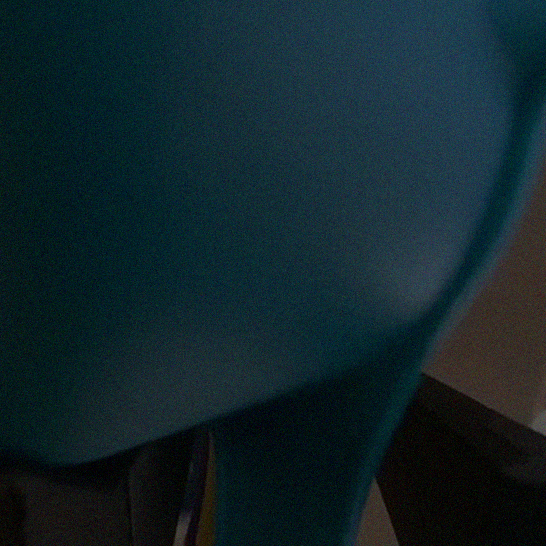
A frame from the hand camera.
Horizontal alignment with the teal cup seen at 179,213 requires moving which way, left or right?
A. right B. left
B
